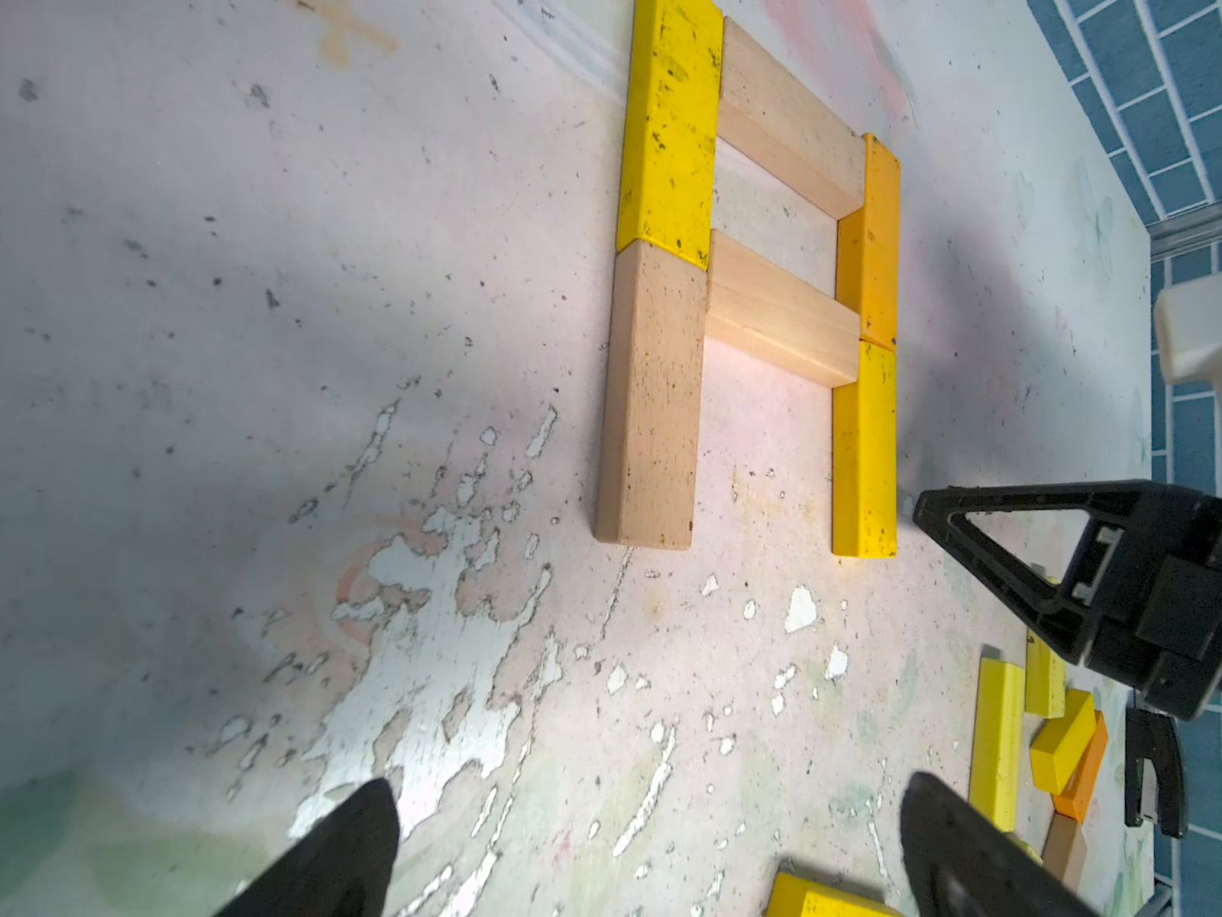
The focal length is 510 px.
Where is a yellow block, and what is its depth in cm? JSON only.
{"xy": [667, 170], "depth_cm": 16.7}
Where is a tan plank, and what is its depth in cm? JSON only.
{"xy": [769, 313], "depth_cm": 19.3}
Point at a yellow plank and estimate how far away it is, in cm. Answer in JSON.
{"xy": [871, 227], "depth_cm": 23.6}
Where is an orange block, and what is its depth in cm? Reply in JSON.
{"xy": [1074, 797], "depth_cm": 37.1}
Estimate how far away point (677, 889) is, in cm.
17.5
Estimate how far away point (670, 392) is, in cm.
16.5
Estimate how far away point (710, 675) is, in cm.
18.7
